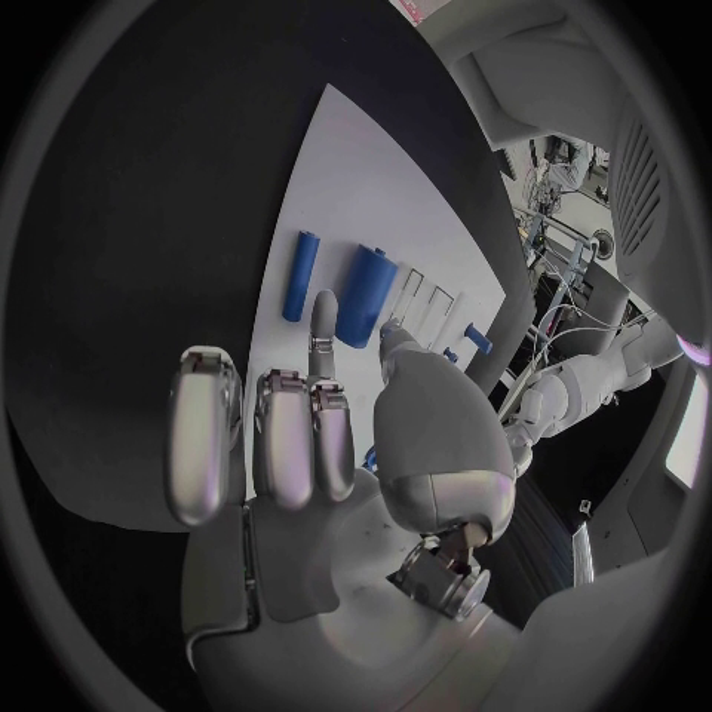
Operator: As seen in the photo, which lies farther from the camera: pixel x=487, y=163 or pixel x=328, y=195?
A: pixel x=328, y=195
B: pixel x=487, y=163
Robot: B
Operator: Work out whether pixel x=365, y=266 or pixel x=460, y=285 is the more distant one.
A: pixel x=365, y=266
B: pixel x=460, y=285
Robot: B
Operator: Distance from pixel x=328, y=195 to pixel x=487, y=163?
A: 20 cm
B: 6 cm
C: 11 cm
Robot: A
Operator: Which is closer to where the photo was taken from, pixel x=433, y=200 or pixel x=337, y=140?
A: pixel x=337, y=140
B: pixel x=433, y=200
Robot: A
Operator: Guess how far pixel x=190, y=291 is from the lens.
A: 11 cm
B: 21 cm
Robot: A
Operator: Calculate the distance from pixel x=337, y=140 to pixel x=365, y=266.
A: 4 cm
B: 12 cm
C: 20 cm
D: 7 cm
Robot: D
Operator: In the actual world, pixel x=433, y=200 is how far from pixel x=190, y=291?
A: 12 cm
B: 21 cm
Robot: B
